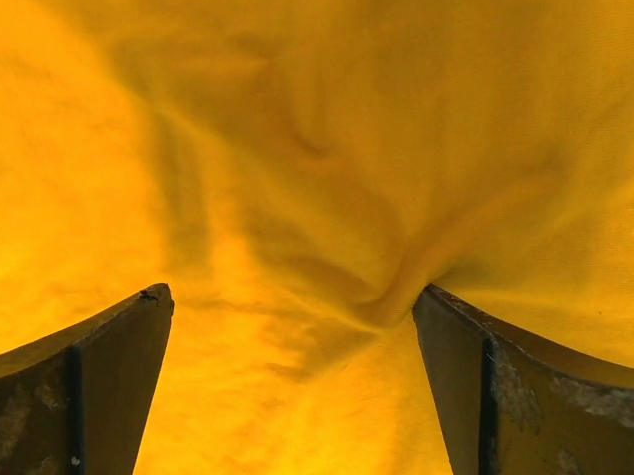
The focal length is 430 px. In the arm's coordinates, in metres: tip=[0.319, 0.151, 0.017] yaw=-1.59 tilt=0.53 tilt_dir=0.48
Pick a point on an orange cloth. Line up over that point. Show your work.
Orange cloth: pixel (294, 154)
Spot straight below the gripper: (298, 280)
Gap right in the image ≈ -0.002 m
Gap up in the image ≈ 0.045 m
Image right, in the arm's axes = (cos(yaw), sin(yaw)) = (cos(-1.59), sin(-1.59)) = (-0.019, -1.000)
Image up, in the arm's axes = (-sin(yaw), cos(yaw)) = (1.000, -0.019)
Move = gap right · image right + gap up · image up = -0.002 · (-0.019, -1.000) + 0.045 · (1.000, -0.019) = (0.045, 0.001) m
Goal = tip + move = (0.319, 0.151) + (0.045, 0.001) = (0.364, 0.152) m
Distance to move = √(0.045² + 0.001²) = 0.045 m
Lined up to begin with (within 0.02 m)? 0.045 ≥ 0.02, so no
